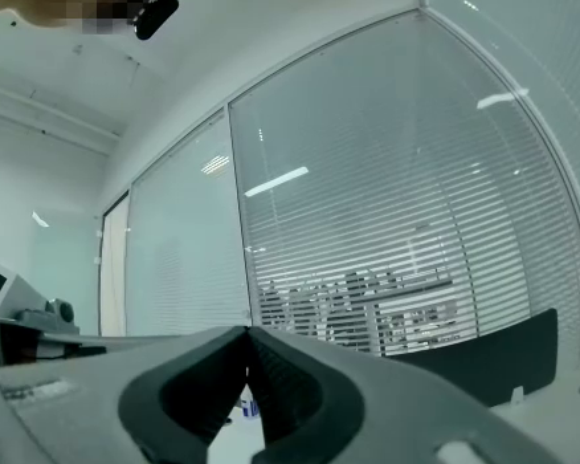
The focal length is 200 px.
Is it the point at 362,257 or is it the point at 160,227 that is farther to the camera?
the point at 160,227

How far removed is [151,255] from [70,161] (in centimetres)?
216.7

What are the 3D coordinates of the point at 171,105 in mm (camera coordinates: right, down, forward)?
(-1025, -1157, 1411)

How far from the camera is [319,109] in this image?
0.817 metres

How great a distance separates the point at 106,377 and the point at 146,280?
1.461 meters

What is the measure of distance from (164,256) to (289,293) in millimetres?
850

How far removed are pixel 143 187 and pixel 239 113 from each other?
41.62 inches

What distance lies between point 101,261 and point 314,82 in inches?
106.09

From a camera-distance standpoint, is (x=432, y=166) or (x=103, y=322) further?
(x=103, y=322)

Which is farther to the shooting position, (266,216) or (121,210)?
(121,210)

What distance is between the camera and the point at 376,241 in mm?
650

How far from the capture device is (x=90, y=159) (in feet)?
5.958

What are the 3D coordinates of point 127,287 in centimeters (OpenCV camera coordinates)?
(-126.4, 45.5, 124.1)

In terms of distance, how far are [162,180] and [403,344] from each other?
163.4 centimetres

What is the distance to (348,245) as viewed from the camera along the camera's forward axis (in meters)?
0.684

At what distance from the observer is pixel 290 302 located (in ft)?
2.397

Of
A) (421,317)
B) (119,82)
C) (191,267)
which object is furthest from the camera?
(119,82)

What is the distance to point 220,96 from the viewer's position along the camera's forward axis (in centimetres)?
111.5

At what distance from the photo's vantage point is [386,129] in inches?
26.99

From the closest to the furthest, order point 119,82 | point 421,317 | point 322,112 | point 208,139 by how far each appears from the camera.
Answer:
point 421,317, point 322,112, point 208,139, point 119,82

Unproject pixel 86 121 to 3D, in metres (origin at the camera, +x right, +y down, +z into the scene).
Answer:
(-2.577, -1.476, 1.575)

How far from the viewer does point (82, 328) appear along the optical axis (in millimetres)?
1346

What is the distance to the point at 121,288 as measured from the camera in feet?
4.318
